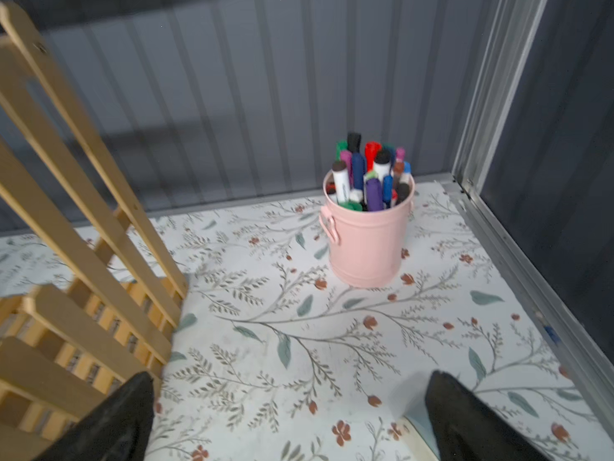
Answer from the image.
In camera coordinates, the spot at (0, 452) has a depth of 15 centimeters.
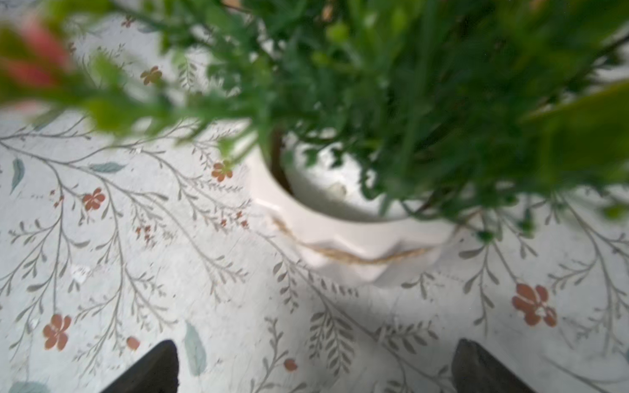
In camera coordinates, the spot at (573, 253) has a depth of 14 centimeters.
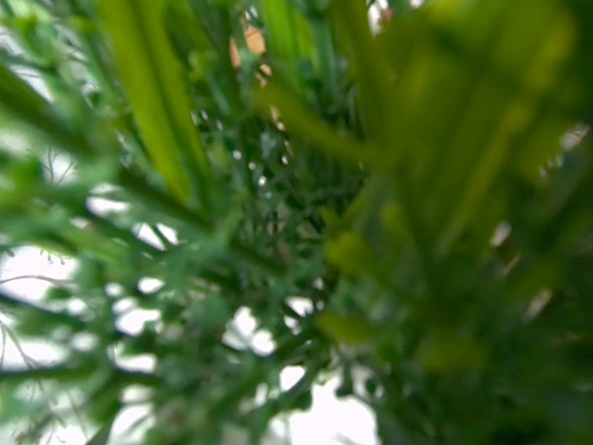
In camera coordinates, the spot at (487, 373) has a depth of 5 centimeters.
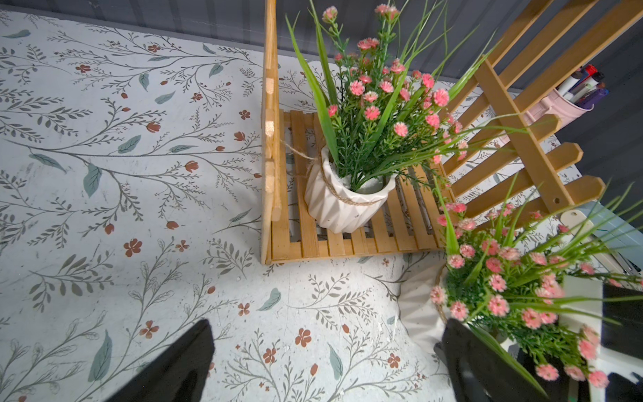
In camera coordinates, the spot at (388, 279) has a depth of 30 centimeters.
